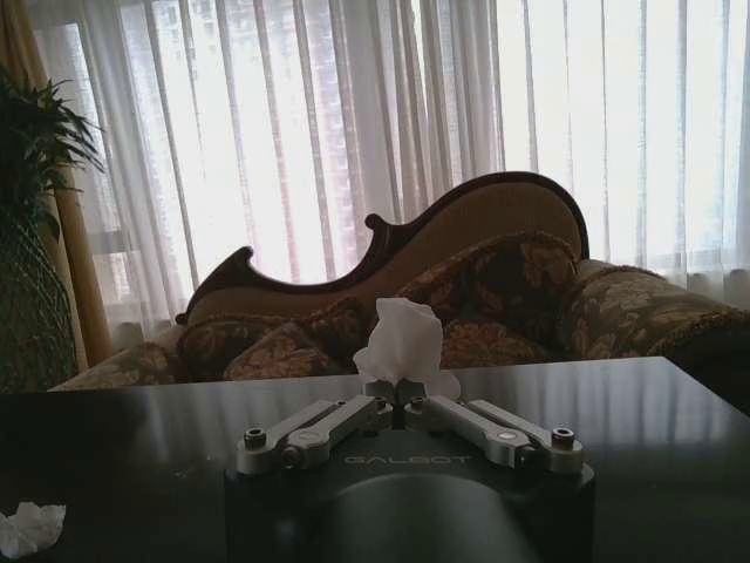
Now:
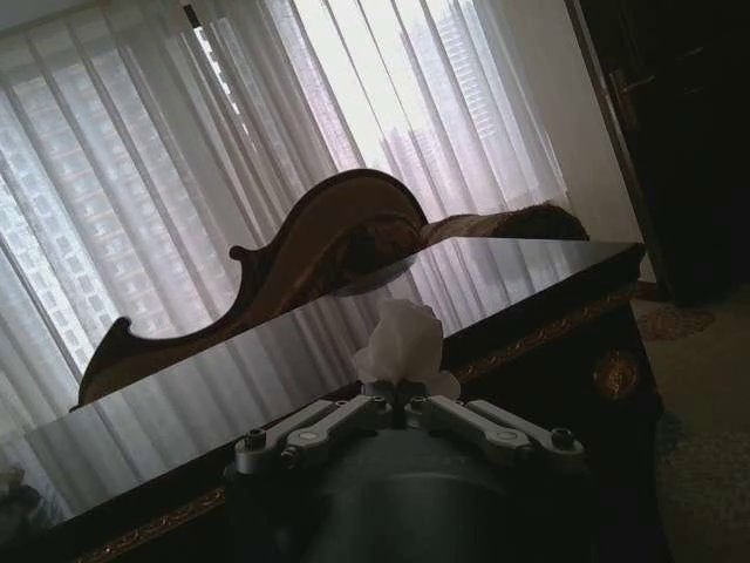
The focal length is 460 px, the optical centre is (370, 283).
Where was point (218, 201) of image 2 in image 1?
[372, 158]
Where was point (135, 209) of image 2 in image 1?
[293, 145]
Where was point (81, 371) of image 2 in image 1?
[198, 280]
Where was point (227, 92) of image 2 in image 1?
[420, 46]
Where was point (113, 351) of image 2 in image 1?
[228, 276]
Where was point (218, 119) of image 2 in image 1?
[401, 73]
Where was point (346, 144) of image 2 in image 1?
[525, 139]
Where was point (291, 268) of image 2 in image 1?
[422, 257]
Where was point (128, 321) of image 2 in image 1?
[250, 252]
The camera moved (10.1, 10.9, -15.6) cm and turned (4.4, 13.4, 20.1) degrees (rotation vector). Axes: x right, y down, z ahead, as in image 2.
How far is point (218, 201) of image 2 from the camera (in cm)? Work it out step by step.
Same point in image 1: (372, 158)
Lens distortion: small
With the camera's turn undone = (372, 158) rotated by (-4.4, -13.4, -20.1) degrees = (227, 217)
Disparity in y = 217 - 201 = 16 px
Pixels from centre = 217 - 283 = -66 px
Depth = (focal length * move down - pixels from centre * move ahead) / disparity = (460 * 10.9 - (-66) * (-15.6)) / 16 = (5014 - 1029.6) / 16 = 3984.4 / 16 = 249.0 cm
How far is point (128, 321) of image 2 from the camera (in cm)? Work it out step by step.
Same point in image 1: (250, 252)
Lens distortion: small
With the camera's turn undone = (250, 252) rotated by (-4.4, -13.4, -20.1) degrees = (130, 353)
Disparity in y = 353 - 321 = 32 px
Pixels from centre = 353 - 283 = 70 px
Depth = (focal length * move down - pixels from centre * move ahead) / disparity = (460 * 10.9 - 70 * (-15.6)) / 32 = (5014 - (-1092)) / 32 = 6106 / 32 = 190.8 cm
